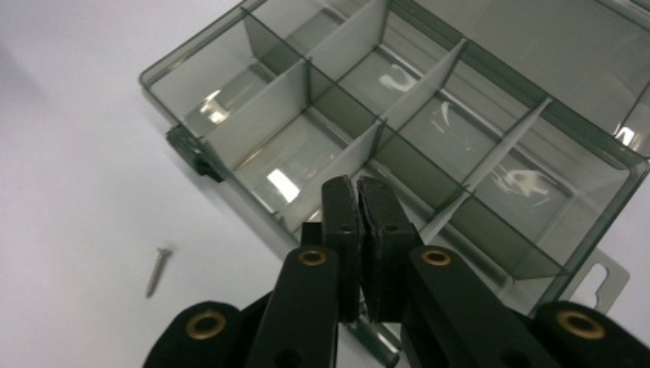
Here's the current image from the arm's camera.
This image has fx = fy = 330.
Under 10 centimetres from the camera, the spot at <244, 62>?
No

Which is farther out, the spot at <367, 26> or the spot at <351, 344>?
The spot at <367, 26>

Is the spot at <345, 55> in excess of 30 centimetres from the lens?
No

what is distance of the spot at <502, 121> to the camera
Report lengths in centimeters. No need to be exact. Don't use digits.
Nineteen centimetres

